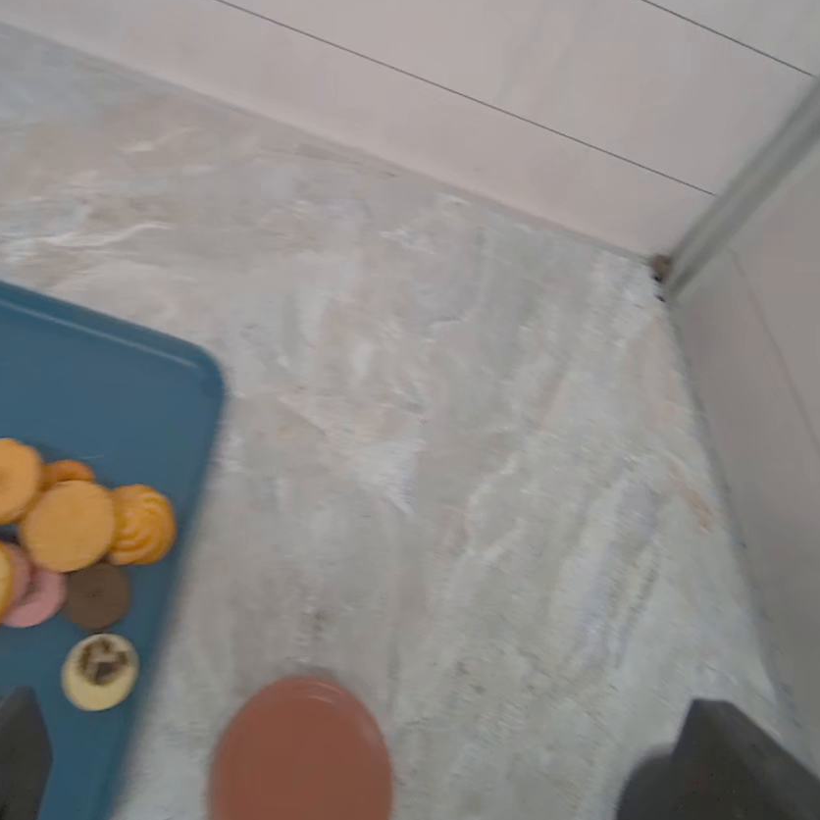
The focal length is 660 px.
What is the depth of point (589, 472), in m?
0.487
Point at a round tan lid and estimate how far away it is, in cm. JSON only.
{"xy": [304, 768], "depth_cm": 30.6}
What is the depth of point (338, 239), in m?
0.551
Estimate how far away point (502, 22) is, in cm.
56.3
